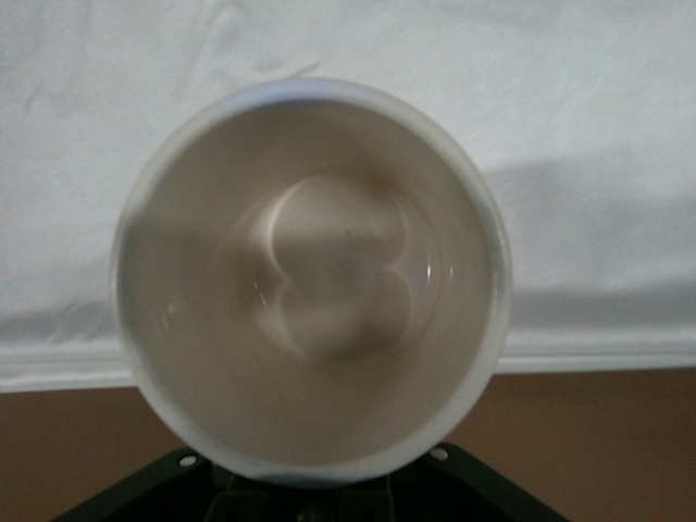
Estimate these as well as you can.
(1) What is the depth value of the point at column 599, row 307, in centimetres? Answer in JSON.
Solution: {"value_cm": 21.8}
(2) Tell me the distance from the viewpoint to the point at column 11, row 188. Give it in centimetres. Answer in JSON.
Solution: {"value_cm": 27.3}
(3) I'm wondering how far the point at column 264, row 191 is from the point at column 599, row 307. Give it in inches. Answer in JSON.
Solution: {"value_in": 7.1}
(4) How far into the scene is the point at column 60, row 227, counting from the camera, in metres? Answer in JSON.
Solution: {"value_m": 0.271}
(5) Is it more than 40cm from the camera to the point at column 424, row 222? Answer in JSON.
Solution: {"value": false}
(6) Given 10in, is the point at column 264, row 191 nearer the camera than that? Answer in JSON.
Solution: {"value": true}
